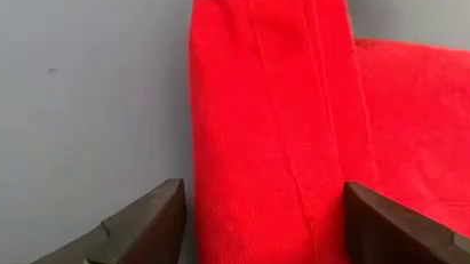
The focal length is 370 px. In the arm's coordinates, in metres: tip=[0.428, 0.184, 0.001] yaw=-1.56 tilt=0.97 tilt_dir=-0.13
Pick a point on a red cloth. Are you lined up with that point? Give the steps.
Red cloth: pixel (453, 127)
Spot straight below the gripper: (265, 192)
Gap right in the image ≈ 0.085 m
Gap up in the image ≈ 0.040 m
Image right, in the arm's axes = (cos(yaw), sin(yaw)) = (cos(-1.56), sin(-1.56)) = (0.011, -1.000)
Image up, in the arm's axes = (-sin(yaw), cos(yaw)) = (1.000, 0.011)
Move = gap right × image right + gap up × image up = 0.085 × (0.011, -1.000) + 0.040 × (1.000, 0.011) = (0.041, -0.085) m
Target = tip + move = (0.428, 0.184) + (0.041, -0.085) = (0.469, 0.099) m
Length of the move = √(0.041² + (-0.085)²) = 0.094 m
Lined up (within 0.02 m)? 0.094 ≥ 0.02, so no
